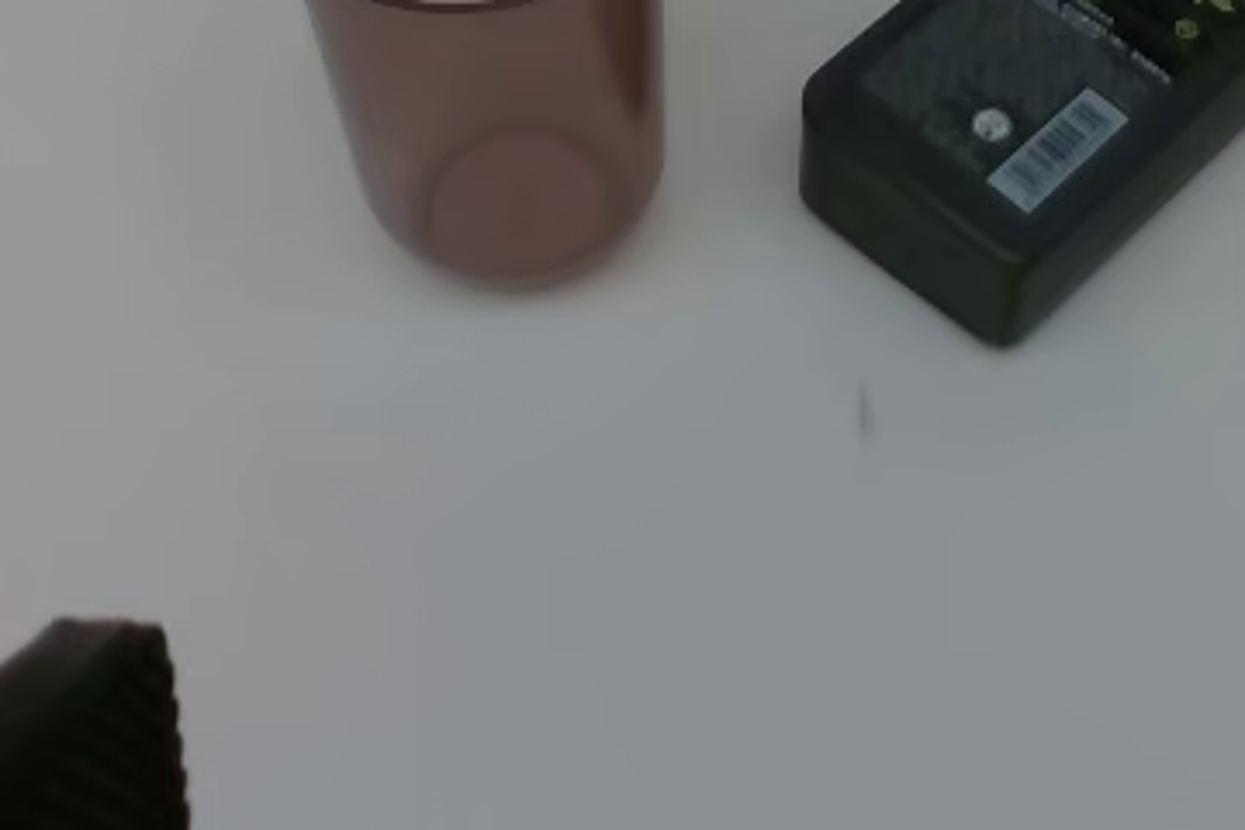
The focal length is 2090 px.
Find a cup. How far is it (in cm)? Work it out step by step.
Pixel: (475, 12)
Edges: (312, 15), (658, 15)
Size in the image = 658 - 312 = 346 px
True size: about 6.5 cm
Depth = focal length * true size / size in the image = 2090 * 6.5 / 346 = 39.3 cm
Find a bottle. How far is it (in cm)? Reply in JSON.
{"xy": [1059, 88], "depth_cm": 43.2}
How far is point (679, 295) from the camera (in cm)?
44.0
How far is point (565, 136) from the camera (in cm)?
39.9
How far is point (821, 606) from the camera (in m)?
0.40
